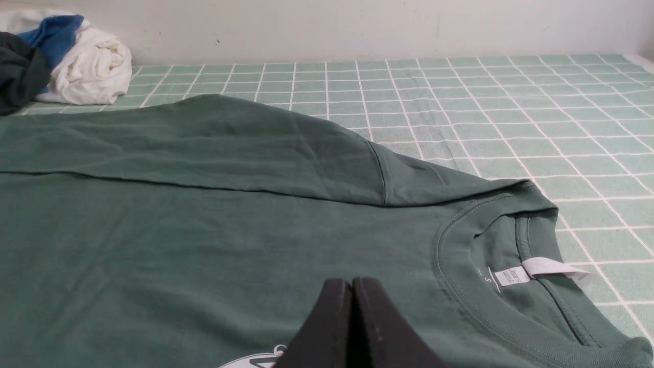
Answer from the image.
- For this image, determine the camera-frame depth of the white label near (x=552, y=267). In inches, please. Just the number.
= 13
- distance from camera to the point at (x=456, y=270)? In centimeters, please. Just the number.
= 34
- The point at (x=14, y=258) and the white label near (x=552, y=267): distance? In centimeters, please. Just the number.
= 40
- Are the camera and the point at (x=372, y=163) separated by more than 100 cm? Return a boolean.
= false
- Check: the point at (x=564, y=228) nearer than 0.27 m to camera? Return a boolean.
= false
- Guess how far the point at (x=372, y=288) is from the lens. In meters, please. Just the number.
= 0.11
